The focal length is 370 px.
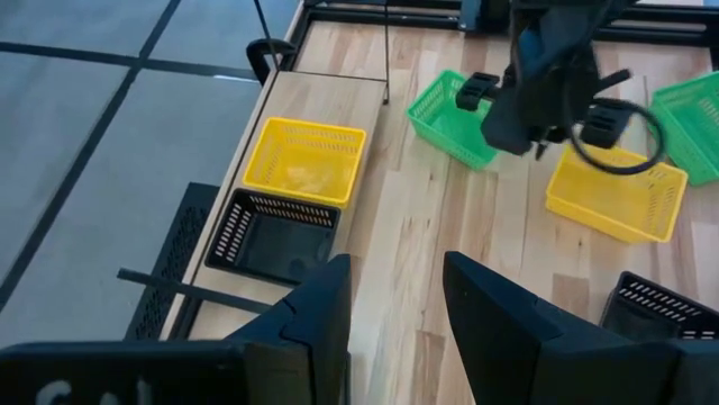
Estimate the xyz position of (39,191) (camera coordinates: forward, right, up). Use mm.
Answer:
(1737, -1560, 69)

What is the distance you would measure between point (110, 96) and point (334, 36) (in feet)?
5.896

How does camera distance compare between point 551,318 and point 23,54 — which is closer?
point 551,318

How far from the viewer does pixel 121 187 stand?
169.3 cm

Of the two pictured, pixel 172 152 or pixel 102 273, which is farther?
pixel 172 152

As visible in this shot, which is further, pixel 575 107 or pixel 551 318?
pixel 575 107

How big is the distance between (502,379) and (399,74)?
66.9 cm

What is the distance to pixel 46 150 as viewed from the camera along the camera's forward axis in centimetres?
184.1

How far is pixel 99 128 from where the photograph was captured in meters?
1.860

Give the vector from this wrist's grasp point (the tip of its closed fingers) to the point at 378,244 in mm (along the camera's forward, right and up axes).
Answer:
(441, 12, -39)

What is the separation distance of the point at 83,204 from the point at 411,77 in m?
1.734

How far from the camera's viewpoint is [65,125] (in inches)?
74.67

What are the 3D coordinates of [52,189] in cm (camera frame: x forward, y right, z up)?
(173.2, -149.6, 7.9)

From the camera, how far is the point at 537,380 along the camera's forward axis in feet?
0.194

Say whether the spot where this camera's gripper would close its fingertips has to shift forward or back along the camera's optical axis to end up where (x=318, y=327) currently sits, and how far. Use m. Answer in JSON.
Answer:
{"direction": "back", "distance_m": 0.046}

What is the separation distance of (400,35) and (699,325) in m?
0.648

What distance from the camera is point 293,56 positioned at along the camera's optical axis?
0.708 m

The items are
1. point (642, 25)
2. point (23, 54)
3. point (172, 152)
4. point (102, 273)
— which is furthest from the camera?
point (23, 54)

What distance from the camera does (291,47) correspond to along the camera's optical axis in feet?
2.278

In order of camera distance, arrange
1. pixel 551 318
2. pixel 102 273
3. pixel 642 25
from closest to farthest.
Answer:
pixel 551 318
pixel 642 25
pixel 102 273

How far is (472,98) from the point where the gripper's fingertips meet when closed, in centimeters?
36.9

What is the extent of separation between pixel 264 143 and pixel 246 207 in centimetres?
9.7

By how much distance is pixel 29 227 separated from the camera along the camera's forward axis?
65.29 inches

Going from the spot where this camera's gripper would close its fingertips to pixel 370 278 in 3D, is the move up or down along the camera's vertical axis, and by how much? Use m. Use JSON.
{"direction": "down", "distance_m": 0.086}

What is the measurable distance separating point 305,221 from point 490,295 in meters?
0.470

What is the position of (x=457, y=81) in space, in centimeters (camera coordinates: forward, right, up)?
(59.8, 15.6, 20.5)

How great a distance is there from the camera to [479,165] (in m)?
0.559
